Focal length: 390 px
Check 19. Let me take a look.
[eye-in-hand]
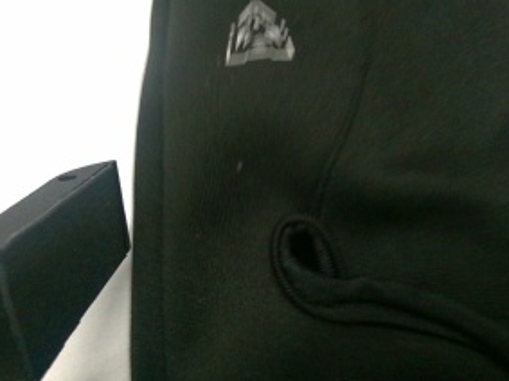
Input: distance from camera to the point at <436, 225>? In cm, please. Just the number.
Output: 8.1
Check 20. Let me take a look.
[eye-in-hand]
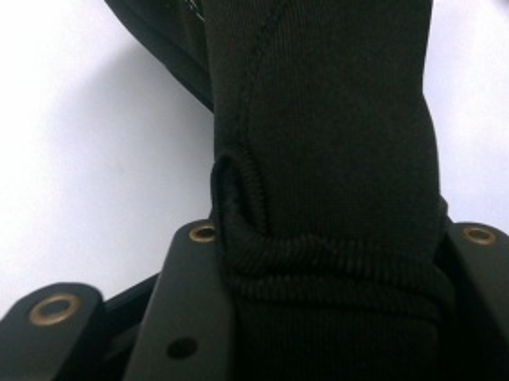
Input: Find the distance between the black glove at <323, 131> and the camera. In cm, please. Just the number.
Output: 6.6
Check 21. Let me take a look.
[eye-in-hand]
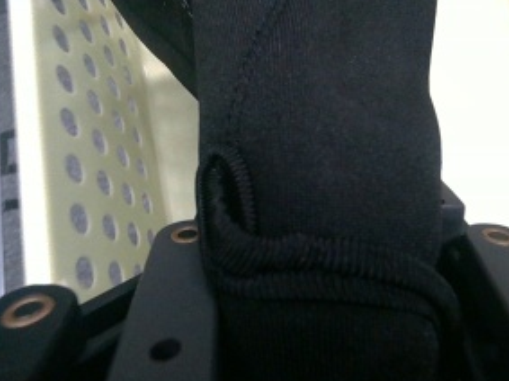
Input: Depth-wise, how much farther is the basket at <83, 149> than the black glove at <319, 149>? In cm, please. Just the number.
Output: 6.3
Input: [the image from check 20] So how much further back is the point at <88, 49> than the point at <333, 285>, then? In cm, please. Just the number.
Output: 11.1
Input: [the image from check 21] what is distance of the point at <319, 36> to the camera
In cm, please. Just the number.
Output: 6.5
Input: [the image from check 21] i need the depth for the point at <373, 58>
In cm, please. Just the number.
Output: 6.6
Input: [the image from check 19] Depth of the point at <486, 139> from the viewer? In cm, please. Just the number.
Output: 8.7
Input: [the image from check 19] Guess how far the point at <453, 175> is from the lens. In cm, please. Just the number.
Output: 8.5
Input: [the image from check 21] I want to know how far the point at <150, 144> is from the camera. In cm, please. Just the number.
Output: 18.0
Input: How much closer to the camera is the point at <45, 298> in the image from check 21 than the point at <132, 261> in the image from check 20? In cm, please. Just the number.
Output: 7.6
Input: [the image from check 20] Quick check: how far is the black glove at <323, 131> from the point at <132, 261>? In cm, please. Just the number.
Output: 10.1
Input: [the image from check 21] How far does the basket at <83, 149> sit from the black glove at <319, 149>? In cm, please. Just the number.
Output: 9.0
